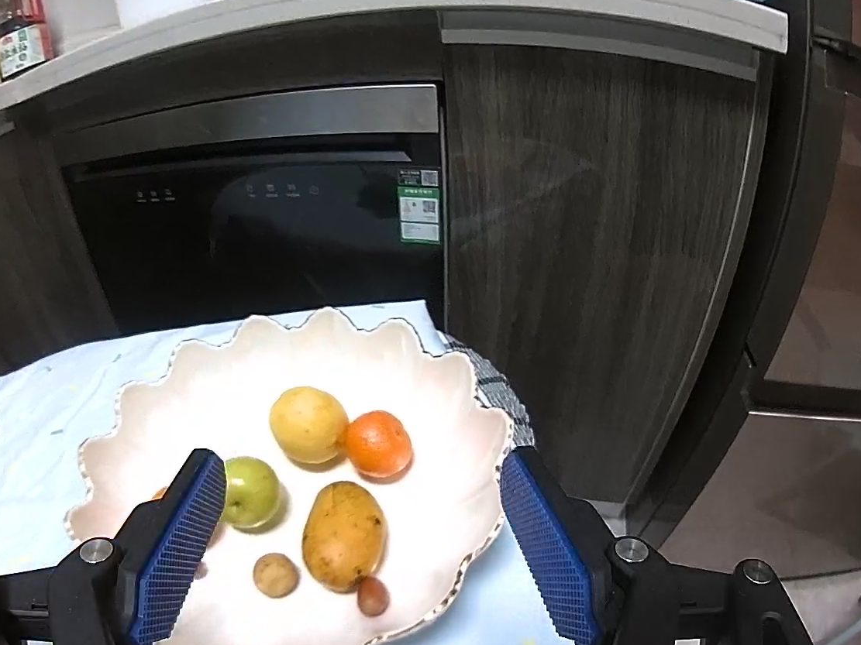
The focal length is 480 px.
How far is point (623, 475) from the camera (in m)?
0.64
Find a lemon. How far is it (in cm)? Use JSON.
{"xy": [308, 423], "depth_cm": 30.9}
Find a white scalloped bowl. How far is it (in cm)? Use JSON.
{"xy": [432, 381], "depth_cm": 33.7}
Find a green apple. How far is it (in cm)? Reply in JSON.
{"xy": [252, 490], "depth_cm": 27.9}
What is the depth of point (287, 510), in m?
0.31
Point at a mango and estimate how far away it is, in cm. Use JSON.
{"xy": [344, 536], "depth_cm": 25.1}
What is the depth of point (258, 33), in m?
0.42
